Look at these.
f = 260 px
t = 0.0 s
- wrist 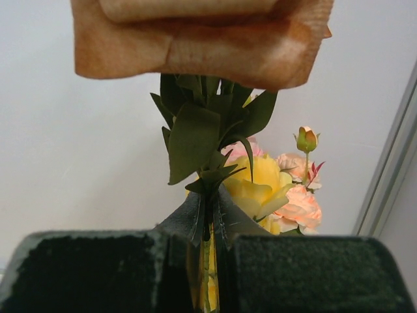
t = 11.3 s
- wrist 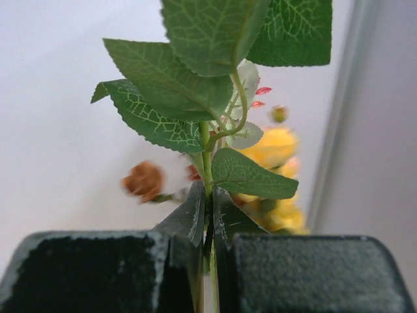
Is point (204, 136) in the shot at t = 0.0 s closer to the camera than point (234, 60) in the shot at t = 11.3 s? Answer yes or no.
no
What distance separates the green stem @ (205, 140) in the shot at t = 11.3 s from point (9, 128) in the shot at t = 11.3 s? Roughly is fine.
591 mm
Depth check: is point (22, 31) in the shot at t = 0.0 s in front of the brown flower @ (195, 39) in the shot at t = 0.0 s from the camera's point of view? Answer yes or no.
no
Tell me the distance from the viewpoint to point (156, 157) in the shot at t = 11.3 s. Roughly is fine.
585 mm
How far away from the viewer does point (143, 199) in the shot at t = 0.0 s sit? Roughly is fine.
528 mm
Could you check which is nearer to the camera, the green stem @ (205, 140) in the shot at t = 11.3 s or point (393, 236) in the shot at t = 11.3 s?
the green stem @ (205, 140) in the shot at t = 11.3 s
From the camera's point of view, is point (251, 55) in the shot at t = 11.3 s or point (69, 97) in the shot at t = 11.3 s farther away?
point (69, 97) in the shot at t = 11.3 s
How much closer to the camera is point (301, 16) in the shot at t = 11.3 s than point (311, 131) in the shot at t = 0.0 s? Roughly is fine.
231 mm
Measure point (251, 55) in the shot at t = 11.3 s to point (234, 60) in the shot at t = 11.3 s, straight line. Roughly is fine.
10 mm
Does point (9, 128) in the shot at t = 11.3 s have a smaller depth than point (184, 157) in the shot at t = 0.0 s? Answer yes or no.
no
